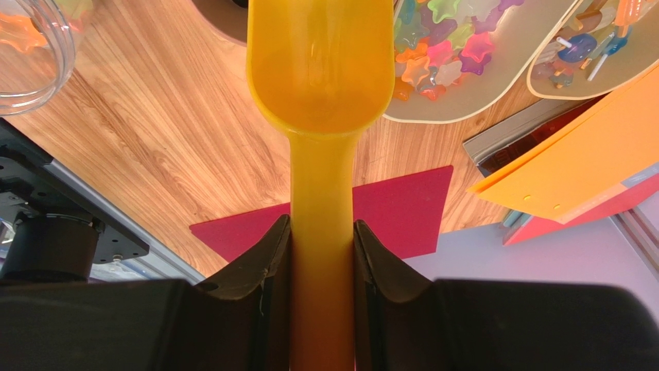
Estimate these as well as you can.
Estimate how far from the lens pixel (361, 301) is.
9.1 cm
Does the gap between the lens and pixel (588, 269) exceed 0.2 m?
Yep
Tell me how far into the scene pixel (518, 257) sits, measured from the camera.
56.9 cm
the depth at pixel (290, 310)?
10.5 cm
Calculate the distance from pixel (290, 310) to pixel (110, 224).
31.7 cm
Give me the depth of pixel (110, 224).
34.1 cm
